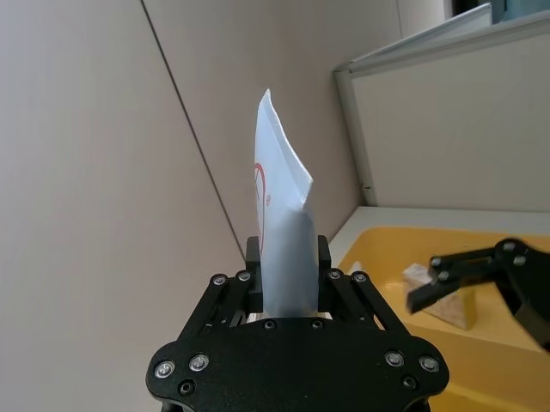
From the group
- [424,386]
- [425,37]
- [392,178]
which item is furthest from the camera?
[425,37]

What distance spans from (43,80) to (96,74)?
0.06 metres

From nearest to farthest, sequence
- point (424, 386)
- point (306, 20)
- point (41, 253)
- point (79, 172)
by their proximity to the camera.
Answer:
1. point (424, 386)
2. point (41, 253)
3. point (79, 172)
4. point (306, 20)

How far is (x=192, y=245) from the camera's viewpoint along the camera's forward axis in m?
0.48

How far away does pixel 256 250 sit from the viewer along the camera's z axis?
0.16m

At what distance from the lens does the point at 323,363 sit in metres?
0.10

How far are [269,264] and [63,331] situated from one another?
0.32m

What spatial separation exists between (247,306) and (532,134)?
67.7 centimetres

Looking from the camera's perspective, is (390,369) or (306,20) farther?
(306,20)

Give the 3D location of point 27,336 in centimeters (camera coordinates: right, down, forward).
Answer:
(-23.5, 12.3, 32.0)

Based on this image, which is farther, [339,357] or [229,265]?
[229,265]

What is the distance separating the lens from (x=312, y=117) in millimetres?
709

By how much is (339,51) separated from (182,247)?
59.9 centimetres

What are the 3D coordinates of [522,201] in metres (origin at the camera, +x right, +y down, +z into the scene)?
(0.495, -0.012, 0.667)

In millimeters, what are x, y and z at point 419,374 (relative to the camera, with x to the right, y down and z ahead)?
(43, 50, 100)

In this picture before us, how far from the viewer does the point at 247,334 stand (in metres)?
0.12

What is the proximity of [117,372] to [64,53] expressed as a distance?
0.36 m

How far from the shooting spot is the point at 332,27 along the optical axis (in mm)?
758

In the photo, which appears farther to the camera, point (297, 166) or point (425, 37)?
point (425, 37)

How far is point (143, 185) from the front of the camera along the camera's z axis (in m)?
0.42

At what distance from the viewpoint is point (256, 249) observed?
16.5 cm

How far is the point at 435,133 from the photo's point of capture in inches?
27.34

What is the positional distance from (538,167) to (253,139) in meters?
0.53
